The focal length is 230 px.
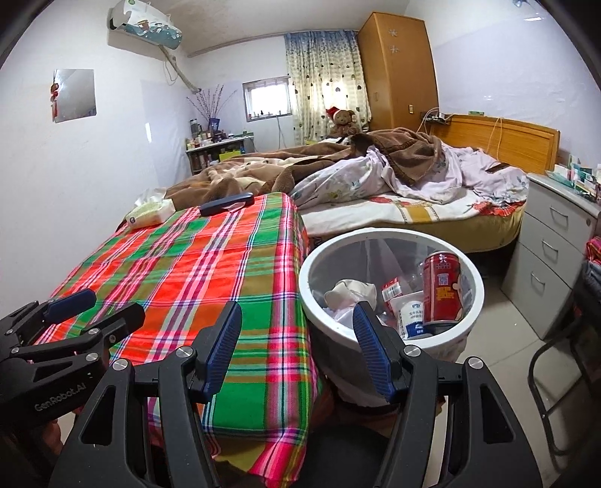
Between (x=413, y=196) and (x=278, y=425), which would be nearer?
(x=278, y=425)

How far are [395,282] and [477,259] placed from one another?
0.933m

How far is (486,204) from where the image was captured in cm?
66.0

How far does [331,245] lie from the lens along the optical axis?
13.48 inches

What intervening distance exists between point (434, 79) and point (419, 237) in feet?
7.520

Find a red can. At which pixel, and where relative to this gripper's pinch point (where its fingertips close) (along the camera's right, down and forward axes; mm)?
(441, 289), offset (159, 7, 84)

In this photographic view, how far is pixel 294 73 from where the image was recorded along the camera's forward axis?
211.2cm

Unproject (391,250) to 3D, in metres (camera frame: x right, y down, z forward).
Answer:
(0.160, 0.002, 0.362)

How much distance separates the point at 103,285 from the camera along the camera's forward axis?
0.324 metres

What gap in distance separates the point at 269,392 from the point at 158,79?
262.5 cm

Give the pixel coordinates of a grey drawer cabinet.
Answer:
(552, 255)

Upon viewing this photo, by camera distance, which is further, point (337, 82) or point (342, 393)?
point (337, 82)

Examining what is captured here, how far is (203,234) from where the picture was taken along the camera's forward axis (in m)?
0.450

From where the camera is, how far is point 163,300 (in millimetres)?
280

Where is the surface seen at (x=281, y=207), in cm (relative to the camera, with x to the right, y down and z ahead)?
(-3.0, -9.9, 53.7)

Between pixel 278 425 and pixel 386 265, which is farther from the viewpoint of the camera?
pixel 386 265

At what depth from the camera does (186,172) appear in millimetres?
2256

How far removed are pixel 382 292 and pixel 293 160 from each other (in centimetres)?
107.3

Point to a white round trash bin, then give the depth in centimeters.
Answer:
(312,270), 30.1 centimeters

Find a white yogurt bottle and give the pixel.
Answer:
[411,315]

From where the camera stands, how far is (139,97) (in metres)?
1.325
